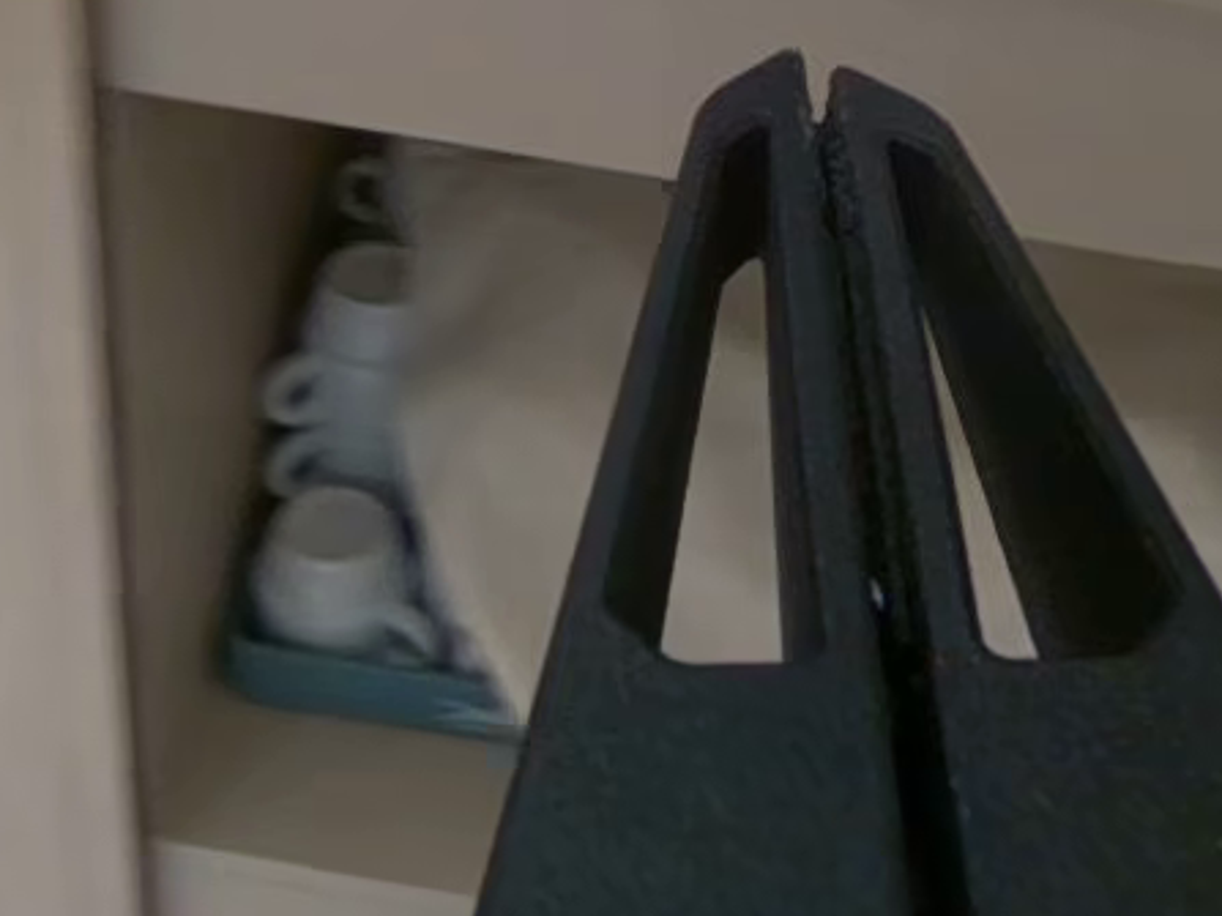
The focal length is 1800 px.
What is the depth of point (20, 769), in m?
0.742
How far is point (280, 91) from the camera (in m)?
0.564
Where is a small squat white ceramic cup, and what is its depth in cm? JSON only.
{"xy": [326, 578], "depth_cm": 82.8}
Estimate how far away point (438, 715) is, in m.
0.847
